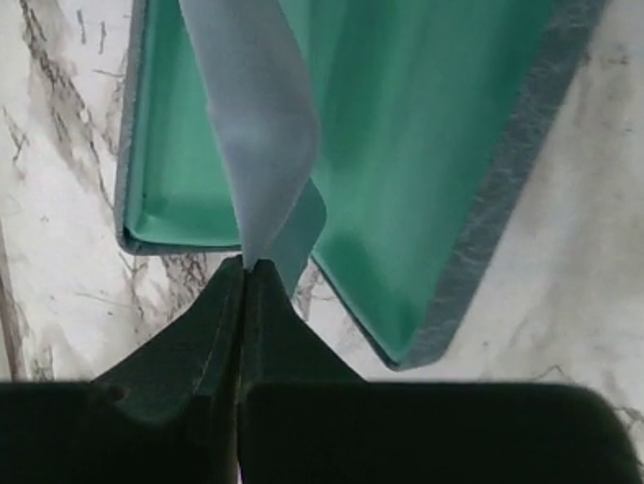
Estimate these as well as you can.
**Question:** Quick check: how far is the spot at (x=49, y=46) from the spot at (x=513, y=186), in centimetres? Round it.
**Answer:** 19 cm

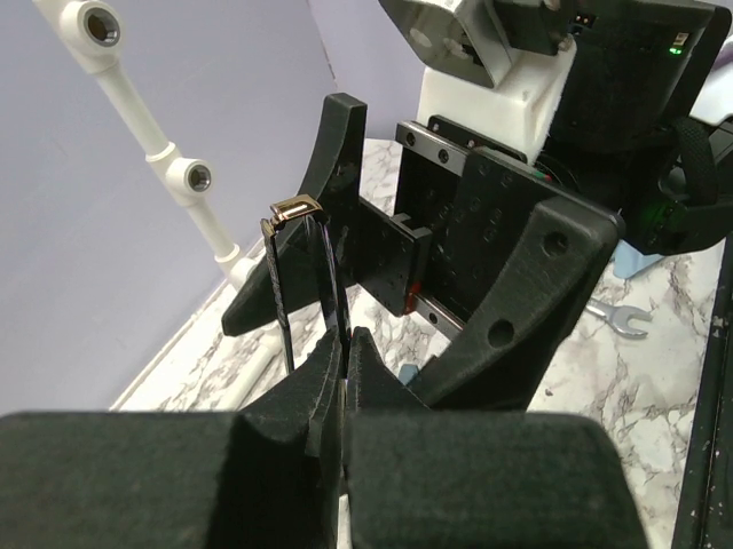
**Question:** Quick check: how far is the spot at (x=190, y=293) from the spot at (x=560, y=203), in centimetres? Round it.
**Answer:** 75 cm

